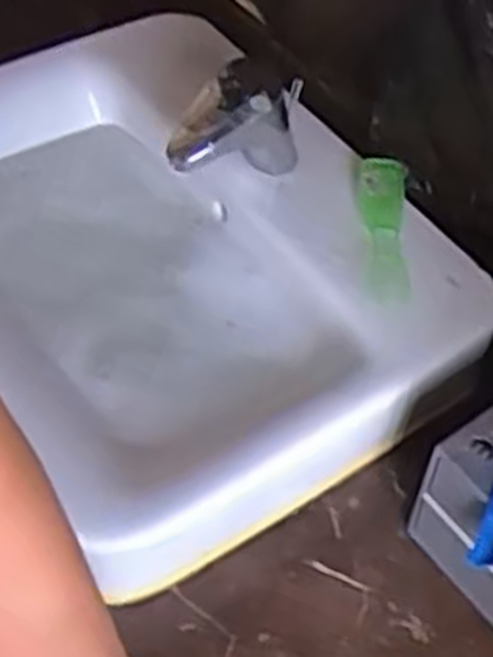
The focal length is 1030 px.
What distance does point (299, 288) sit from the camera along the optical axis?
3.026 ft

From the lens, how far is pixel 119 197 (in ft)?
3.349

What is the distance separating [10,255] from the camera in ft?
3.176

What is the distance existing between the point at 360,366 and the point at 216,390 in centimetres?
12.2

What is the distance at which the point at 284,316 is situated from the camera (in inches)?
36.09

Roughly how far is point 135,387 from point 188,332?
74 millimetres

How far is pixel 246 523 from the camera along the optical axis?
31.98 inches

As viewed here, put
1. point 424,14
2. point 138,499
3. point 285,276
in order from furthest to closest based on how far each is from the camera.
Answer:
point 285,276 > point 424,14 > point 138,499

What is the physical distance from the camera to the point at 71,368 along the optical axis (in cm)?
88.7

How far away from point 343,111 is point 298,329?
28.4 cm

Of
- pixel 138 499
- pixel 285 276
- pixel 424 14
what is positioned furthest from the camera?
pixel 285 276

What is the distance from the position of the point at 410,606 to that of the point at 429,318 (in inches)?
9.13

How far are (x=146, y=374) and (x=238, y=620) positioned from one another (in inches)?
8.51

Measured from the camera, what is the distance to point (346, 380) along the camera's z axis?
0.820 meters

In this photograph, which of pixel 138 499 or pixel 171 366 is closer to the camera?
pixel 138 499

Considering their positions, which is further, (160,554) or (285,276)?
(285,276)

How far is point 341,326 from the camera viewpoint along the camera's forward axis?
0.874m

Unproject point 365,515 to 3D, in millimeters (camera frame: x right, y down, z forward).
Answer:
(101, 157, 875)

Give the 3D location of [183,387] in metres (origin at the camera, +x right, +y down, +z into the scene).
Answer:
(-0.052, 0.049, 0.869)

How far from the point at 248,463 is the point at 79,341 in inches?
8.64

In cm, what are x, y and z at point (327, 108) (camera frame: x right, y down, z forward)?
(8.6, -23.4, 107.6)

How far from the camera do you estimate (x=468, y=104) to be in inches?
33.93
